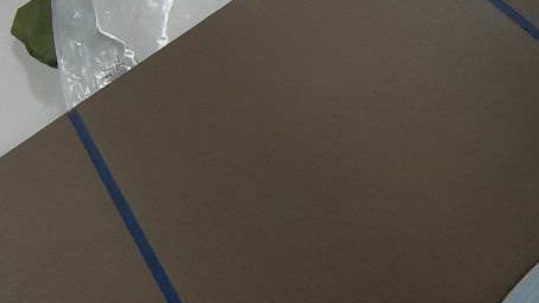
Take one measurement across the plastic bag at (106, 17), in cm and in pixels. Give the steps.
Real size ≈ 14.2 cm
Edges: (54, 22), (169, 13)
Size in the image = √((169 - 54)² + (22 - 13)²) = 115 px
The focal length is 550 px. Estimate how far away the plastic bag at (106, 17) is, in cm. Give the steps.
Depth = focal length × real size / size in the image = 550 × 14.2 / 115 = 67.9 cm
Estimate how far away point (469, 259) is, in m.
0.437
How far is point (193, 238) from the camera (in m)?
0.480
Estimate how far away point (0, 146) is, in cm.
68.5
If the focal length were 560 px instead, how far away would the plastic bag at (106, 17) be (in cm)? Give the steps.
Depth = focal length × real size / size in the image = 560 × 14.2 / 115 = 69.1 cm
